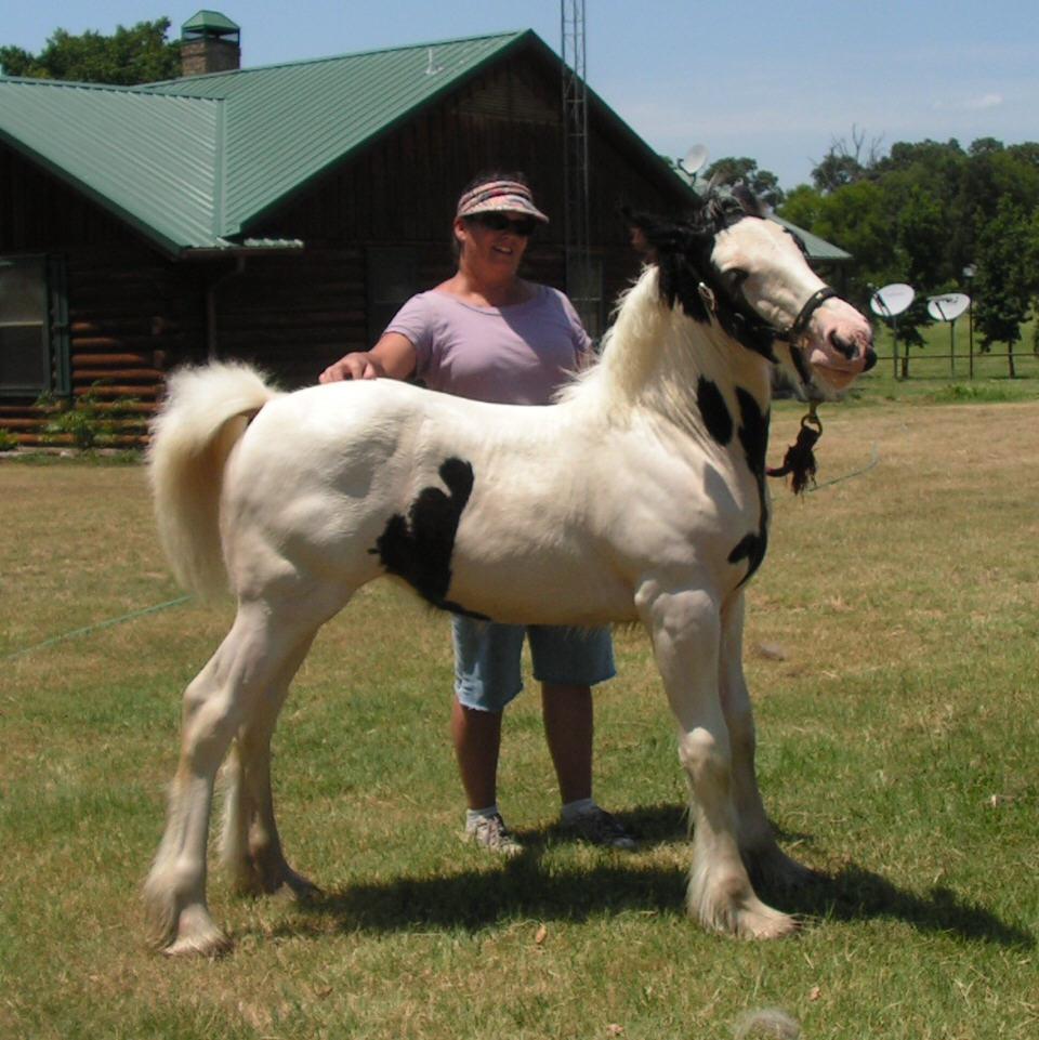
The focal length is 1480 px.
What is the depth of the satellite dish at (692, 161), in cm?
1229.7
